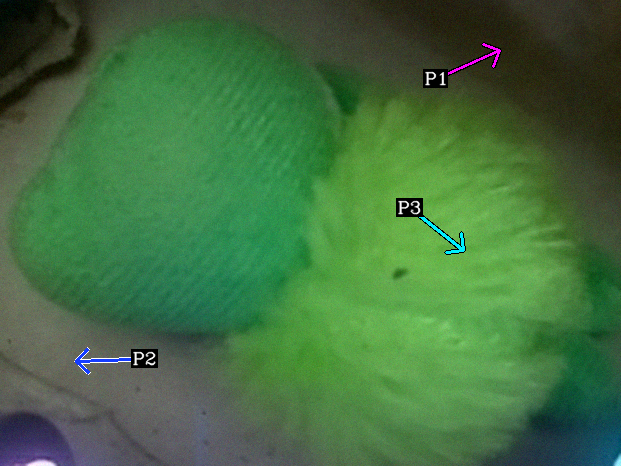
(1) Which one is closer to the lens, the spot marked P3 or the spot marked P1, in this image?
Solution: spot marked P3
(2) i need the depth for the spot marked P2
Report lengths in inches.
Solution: 3.8
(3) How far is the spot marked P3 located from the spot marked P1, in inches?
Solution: 1.3
